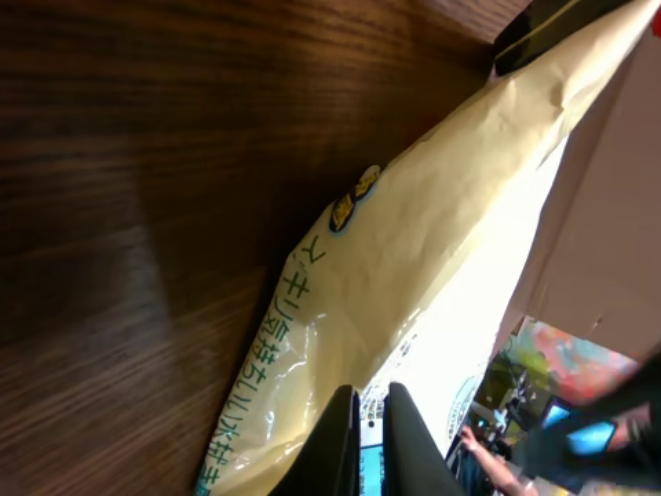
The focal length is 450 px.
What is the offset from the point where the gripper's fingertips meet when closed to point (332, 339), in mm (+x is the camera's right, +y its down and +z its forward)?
(-8, -13, 11)

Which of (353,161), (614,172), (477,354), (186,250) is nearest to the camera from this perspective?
(186,250)

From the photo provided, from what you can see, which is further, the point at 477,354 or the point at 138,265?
the point at 477,354

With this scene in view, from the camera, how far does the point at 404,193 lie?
86 mm

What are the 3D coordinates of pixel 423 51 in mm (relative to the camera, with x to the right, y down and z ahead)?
(28, -59, 132)

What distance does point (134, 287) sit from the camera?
8.5cm

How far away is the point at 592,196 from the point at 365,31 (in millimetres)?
740

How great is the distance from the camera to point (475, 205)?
0.078 meters

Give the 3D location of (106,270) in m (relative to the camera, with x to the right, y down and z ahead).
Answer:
(-0.038, 0.004, 0.079)

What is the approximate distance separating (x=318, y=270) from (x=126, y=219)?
4.1cm

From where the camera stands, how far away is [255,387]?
0.381ft

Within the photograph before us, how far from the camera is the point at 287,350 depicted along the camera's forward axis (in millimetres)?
113

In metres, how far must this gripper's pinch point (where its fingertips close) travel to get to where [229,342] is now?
0.040

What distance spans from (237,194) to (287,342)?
1.53 inches

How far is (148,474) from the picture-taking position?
0.362ft

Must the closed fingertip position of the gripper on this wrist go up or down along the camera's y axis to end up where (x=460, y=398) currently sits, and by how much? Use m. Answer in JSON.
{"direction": "down", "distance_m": 0.023}

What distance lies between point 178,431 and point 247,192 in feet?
0.204

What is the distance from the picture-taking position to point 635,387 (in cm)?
12.9

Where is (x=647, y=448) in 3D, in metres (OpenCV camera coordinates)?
(0.111, 0.070, 0.145)

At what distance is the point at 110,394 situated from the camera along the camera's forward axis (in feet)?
0.299

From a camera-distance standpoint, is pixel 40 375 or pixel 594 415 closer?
pixel 40 375

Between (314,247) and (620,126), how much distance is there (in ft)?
2.458

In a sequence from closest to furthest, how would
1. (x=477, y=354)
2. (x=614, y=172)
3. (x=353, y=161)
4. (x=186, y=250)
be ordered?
(x=186, y=250) → (x=353, y=161) → (x=477, y=354) → (x=614, y=172)

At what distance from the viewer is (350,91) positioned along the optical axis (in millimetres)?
113

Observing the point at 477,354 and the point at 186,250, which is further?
the point at 477,354

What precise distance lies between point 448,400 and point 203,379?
0.090 m

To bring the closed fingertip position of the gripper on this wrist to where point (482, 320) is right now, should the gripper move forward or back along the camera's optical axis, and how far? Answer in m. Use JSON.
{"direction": "forward", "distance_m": 0.050}
